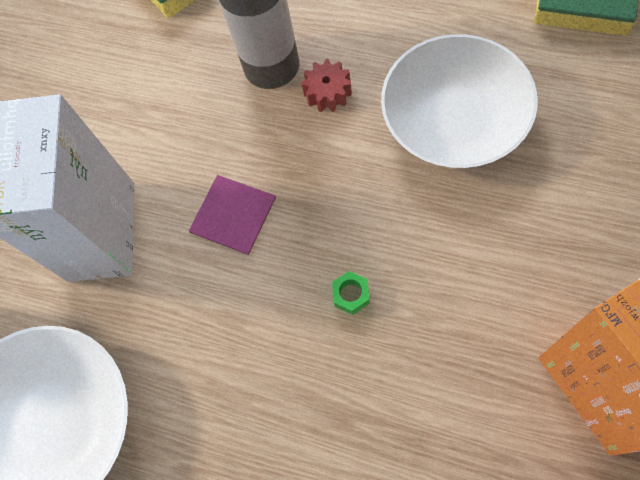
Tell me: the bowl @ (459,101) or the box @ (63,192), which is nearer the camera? box
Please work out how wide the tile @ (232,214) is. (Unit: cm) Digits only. 6.4
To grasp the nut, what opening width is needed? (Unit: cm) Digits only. 3.1
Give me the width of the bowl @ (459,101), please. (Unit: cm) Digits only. 14.4
